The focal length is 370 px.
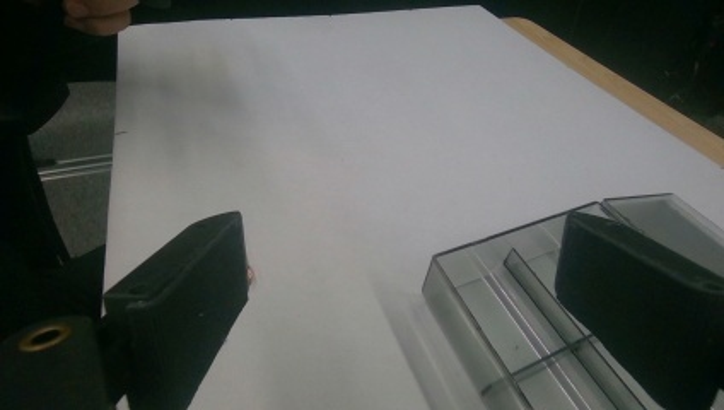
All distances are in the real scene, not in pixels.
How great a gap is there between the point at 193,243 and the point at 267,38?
1.414 feet

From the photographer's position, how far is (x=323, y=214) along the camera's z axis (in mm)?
264

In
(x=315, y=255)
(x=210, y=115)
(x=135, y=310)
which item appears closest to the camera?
(x=135, y=310)

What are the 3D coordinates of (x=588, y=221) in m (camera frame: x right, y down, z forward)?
(0.052, 0.004, 0.085)

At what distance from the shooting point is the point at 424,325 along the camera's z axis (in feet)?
0.699

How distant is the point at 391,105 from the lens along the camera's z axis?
370 mm

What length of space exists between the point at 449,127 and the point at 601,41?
157.8 centimetres

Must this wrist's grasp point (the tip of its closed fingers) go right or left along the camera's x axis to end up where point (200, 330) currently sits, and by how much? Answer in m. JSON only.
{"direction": "left", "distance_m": 0.039}

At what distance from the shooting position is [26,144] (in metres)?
0.399

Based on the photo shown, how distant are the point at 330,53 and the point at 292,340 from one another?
1.122 feet

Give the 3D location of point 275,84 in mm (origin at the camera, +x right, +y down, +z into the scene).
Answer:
(-87, -122, 375)

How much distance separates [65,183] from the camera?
3.780 feet

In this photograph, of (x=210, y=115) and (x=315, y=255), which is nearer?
(x=315, y=255)

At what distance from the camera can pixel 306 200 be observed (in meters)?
0.270

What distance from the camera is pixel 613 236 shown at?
0.077m

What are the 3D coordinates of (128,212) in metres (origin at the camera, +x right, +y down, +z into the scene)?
(-0.156, 0.005, 0.248)

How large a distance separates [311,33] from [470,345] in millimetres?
420

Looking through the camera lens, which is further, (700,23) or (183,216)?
(700,23)

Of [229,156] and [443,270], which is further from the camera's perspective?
[229,156]

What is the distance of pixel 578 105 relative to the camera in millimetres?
404

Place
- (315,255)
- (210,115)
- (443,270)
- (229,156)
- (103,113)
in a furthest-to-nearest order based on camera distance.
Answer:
(103,113) → (210,115) → (229,156) → (315,255) → (443,270)

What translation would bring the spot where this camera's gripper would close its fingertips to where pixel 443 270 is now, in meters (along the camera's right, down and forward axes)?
(0.032, 0.027, 0.074)

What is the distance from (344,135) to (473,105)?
150 mm

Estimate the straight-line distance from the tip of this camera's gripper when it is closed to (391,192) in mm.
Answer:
174

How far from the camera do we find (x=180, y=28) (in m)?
0.438

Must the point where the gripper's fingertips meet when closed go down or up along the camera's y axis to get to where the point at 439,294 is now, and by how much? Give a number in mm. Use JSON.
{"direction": "down", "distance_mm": 40}

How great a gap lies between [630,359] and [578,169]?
295mm
